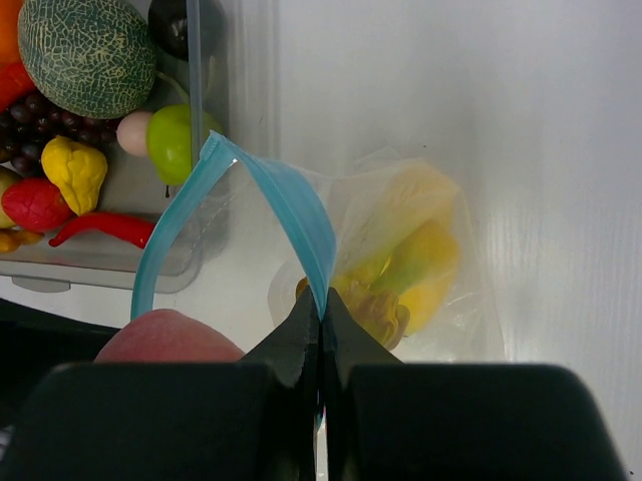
Is it more than 95 cm from the camera to the red chilli seen at column 105, row 227?
[A] No
[B] Yes
A
Checking: how far is the netted melon seen at column 87, row 55 from my camera right now?
[A] 33.1 cm
[B] 22.1 cm
A
At what distance from the camera does the light green fruit seen at column 181, row 142 appear?
[A] 35.2 cm
[B] 7.8 cm
[C] 16.5 cm
[D] 74.8 cm
A
